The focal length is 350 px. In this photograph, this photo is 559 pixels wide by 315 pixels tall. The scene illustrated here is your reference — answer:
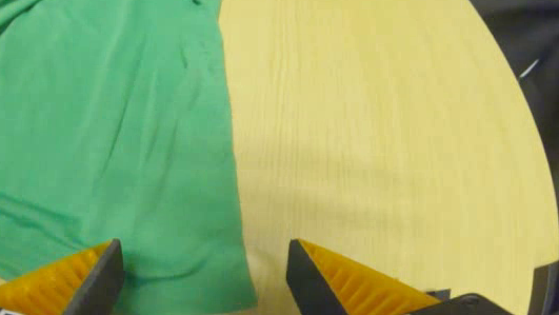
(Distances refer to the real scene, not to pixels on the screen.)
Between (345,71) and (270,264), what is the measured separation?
192 mm

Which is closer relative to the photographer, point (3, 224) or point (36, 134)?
point (3, 224)

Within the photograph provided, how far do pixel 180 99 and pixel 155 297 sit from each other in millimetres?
156

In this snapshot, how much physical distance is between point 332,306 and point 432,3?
44.5 centimetres

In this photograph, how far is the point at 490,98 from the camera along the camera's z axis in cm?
31.3

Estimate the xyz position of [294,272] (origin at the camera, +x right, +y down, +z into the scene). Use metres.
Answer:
(0.009, 0.063, 0.155)

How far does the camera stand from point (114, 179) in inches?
7.65

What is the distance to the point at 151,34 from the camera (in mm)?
258

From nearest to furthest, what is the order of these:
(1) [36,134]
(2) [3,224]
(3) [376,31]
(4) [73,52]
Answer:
1. (2) [3,224]
2. (1) [36,134]
3. (4) [73,52]
4. (3) [376,31]

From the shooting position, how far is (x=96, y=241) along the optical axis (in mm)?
171

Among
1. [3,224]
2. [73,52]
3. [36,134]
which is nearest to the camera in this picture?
[3,224]

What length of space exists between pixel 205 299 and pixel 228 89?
171mm

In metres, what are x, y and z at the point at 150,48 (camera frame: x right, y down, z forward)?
(-0.106, -0.101, 0.250)

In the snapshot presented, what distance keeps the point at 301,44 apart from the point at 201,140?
14.3cm

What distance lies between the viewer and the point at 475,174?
0.261 m

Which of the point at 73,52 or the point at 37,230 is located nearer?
the point at 37,230

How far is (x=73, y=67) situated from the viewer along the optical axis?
22.4 centimetres

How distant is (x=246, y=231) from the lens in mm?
204

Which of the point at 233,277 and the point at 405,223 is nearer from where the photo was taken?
the point at 233,277

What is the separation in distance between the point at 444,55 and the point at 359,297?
32.4cm

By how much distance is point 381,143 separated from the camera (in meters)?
0.256

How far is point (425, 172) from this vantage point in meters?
0.252

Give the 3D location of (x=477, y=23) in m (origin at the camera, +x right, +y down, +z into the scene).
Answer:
(0.298, -0.193, 0.388)
